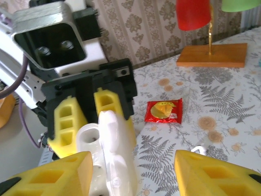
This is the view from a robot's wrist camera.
tool tip to the red cup at <193, 14> along axis: 36.0 centimeters
tool tip to the crinkled red foil packet at <164, 111> along axis: 30.8 centimeters
required lateral move for the crinkled red foil packet at <164, 111>: right
the red cup at <193, 14> left/right of gripper: right
